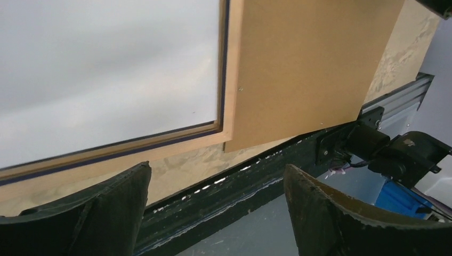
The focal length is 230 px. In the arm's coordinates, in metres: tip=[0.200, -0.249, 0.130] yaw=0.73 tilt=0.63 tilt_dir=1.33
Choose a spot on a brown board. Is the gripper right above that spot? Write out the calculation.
Brown board: at (313, 44)
Where the gripper would land: (163, 107)
Gap right in the picture ≈ 0.204 m
Gap up in the picture ≈ 0.050 m
Picture right, in the arm's axes = (cos(yaw), sin(yaw)) = (cos(0.73), sin(0.73)) = (0.745, 0.667)
Picture up, in the arm's axes = (-sin(yaw), cos(yaw)) = (-0.667, 0.745)
Move = gap right × picture right + gap up × picture up = 0.204 × (0.745, 0.667) + 0.050 × (-0.667, 0.745) = (0.119, 0.173) m
New position = tip + move = (0.200, -0.249) + (0.119, 0.173) = (0.319, -0.076) m
Length of the move = √(0.119² + 0.173²) = 0.210 m
Lined up (within 0.02 m)? 0.210 ≥ 0.02, so no
